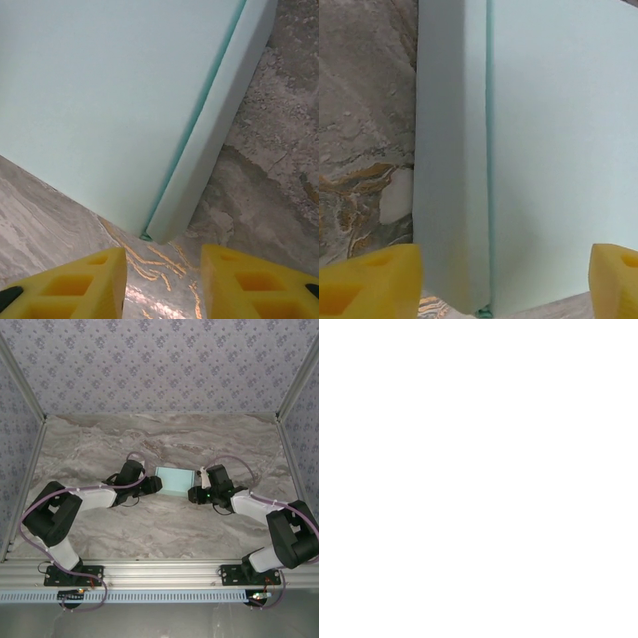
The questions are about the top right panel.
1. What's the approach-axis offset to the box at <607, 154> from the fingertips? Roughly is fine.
43 mm
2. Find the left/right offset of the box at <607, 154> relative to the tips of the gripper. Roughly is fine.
36 mm to the right
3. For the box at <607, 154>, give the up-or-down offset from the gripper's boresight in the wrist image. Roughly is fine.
8 mm up
